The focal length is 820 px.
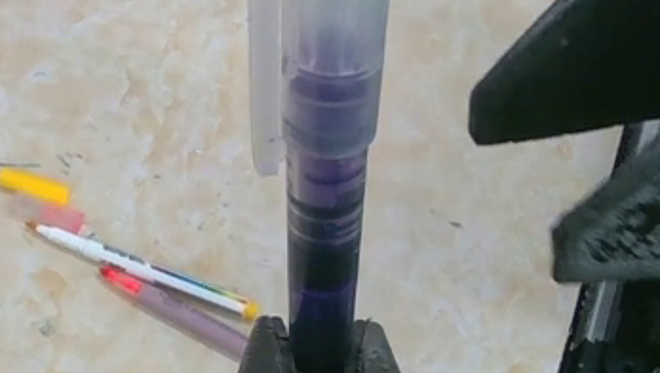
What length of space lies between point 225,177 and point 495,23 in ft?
0.795

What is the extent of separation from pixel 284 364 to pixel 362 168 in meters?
0.035

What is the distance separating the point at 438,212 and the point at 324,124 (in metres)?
0.424

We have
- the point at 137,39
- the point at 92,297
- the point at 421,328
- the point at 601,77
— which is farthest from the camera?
the point at 137,39

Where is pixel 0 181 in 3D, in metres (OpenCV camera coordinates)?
(-0.182, -0.002, 0.454)

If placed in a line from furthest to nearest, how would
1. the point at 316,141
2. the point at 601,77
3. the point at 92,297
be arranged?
the point at 92,297
the point at 601,77
the point at 316,141

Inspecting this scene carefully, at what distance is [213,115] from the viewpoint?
0.514 m

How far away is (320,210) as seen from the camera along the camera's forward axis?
101mm

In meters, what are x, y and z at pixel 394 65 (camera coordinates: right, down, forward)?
(0.044, -0.081, 0.565)

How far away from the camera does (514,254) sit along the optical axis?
504 millimetres

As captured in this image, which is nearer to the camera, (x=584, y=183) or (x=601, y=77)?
(x=601, y=77)

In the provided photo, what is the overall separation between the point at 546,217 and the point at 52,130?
30.8 centimetres

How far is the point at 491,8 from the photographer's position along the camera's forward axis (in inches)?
24.10

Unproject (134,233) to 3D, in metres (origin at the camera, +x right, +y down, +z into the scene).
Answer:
(-0.110, 0.026, 0.461)

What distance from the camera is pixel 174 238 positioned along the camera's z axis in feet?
1.525

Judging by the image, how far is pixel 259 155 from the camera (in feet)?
1.567

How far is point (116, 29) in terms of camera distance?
534mm

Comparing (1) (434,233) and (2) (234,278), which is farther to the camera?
(1) (434,233)

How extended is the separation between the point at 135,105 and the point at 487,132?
0.383m

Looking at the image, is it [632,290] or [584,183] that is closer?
[632,290]

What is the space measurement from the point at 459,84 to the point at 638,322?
19.6cm

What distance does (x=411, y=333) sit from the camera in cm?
46.2

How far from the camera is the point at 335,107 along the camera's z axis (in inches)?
3.54
